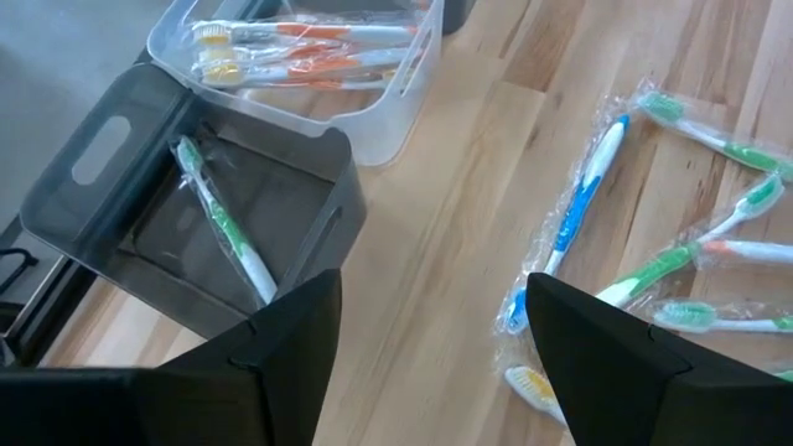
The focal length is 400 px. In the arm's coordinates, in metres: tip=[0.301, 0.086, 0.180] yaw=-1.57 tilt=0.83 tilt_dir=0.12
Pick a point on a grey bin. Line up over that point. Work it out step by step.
Grey bin: at (112, 174)
Going straight down, the gripper lands at: (449, 374)
Gap right in the image ~ -0.244 m
Gap up in the image ~ 0.139 m
Image right, in the arm's axes = (cos(yaw), sin(yaw)) = (cos(-1.57), sin(-1.57)) = (0.001, -1.000)
Image up, in the arm's axes = (-sin(yaw), cos(yaw)) = (1.000, 0.001)
Move = gap right * image right + gap up * image up = -0.244 * (0.001, -1.000) + 0.139 * (1.000, 0.001) = (0.139, 0.244) m
Goal = tip + move = (0.301, 0.086) + (0.139, 0.244) = (0.440, 0.330) m
Distance to move = sqrt(0.139**2 + 0.244**2) = 0.281 m
Already lined up (within 0.02 m)? 0.281 >= 0.02, so no
